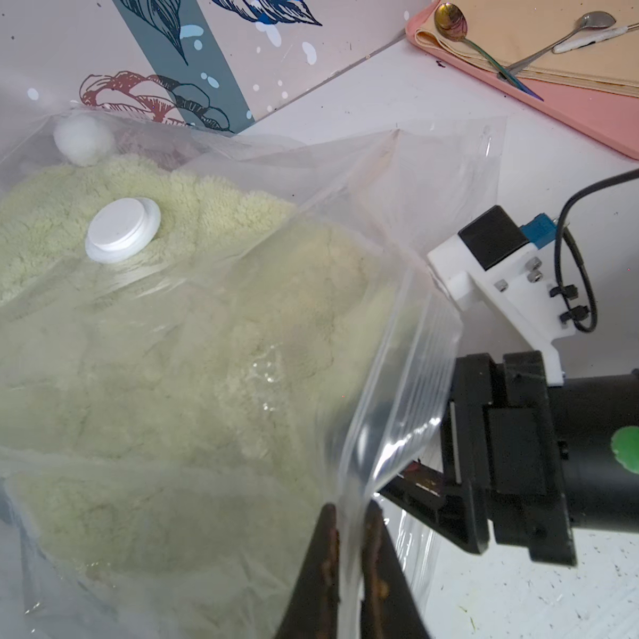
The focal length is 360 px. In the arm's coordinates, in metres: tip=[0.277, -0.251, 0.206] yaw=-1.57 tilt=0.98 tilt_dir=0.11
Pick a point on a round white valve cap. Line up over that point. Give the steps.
Round white valve cap: at (127, 222)
Spot straight below the gripper: (390, 518)
Offset right in the image ≈ -0.150 m
Offset up in the image ≈ 0.158 m
Image right, in the arm's axes = (cos(yaw), sin(yaw)) = (cos(-1.57), sin(-1.57)) = (0.001, -1.000)
Image up, in the arm's axes = (-sin(yaw), cos(yaw)) = (1.000, 0.001)
Move = offset right · image right + offset up · image up = -0.150 · (0.001, -1.000) + 0.158 · (1.000, 0.001) = (0.158, 0.150) m
Goal = tip + move = (0.277, -0.251) + (0.158, 0.150) = (0.435, -0.101) m
Length of the move = √(0.158² + 0.150²) = 0.218 m
Already lined up (within 0.02 m)? 0.218 ≥ 0.02, so no
